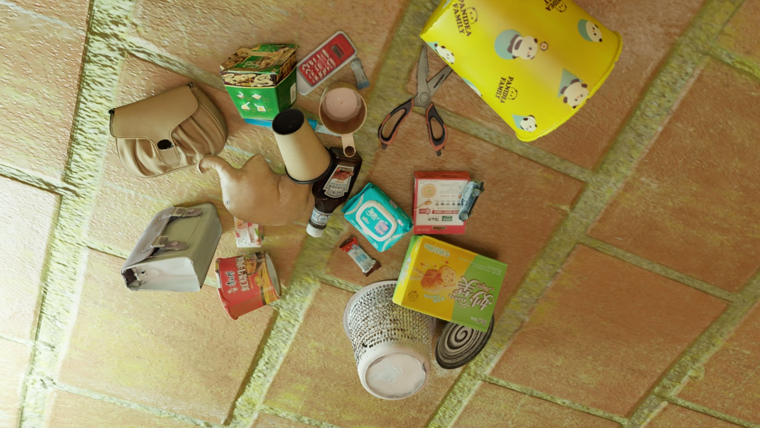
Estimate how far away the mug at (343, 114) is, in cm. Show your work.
Edges: (345, 82), (345, 155)
Actual size ≈ 13.5 cm
Apparent size = 155 − 82 = 73 px
Focal length ≈ 540 px
Depth = focal length × actual size / apparent size = 540 × 13.5 / 73 = 99.9 cm
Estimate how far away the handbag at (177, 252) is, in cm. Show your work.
Edges: (127, 286), (213, 205)
Actual size ≈ 23.4 cm
Apparent size = √((213 − 127)² + (286 − 205)²) = 118 px
Depth = focal length × actual size / apparent size = 540 × 23.4 / 118 = 107.1 cm
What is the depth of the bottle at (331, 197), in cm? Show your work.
Edges: (346, 155), (311, 235)
Actual size ≈ 17.9 cm
Apparent size = √((346 − 311)² + (235 − 155)²) = 87 px
Depth = focal length × actual size / apparent size = 540 × 17.9 / 87 = 111.1 cm
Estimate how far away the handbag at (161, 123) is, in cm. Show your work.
Edges: (117, 154), (224, 118)
Actual size ≈ 21.1 cm
Apparent size = √((224 − 117)² + (154 − 118)²) = 113 px
Depth = focal length × actual size / apparent size = 540 × 21.1 / 113 = 100.8 cm
